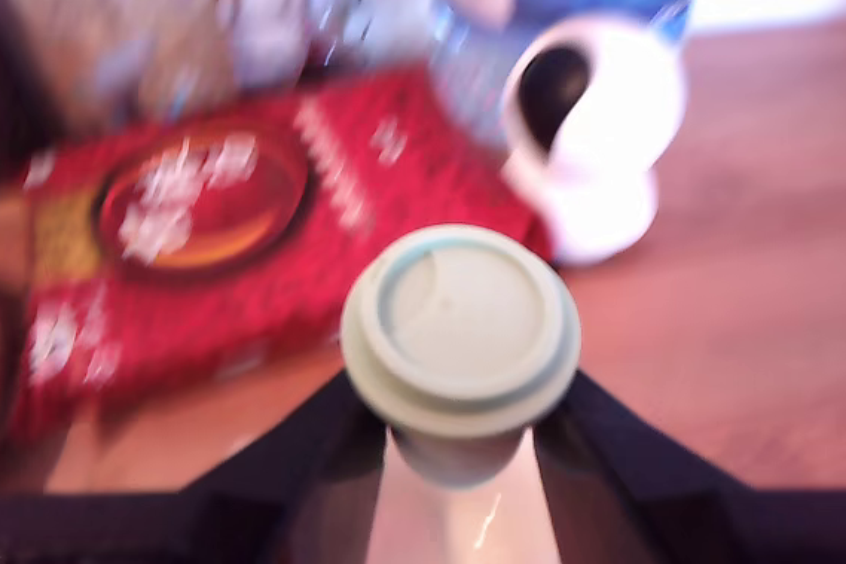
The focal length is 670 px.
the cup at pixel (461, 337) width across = 3.4 cm
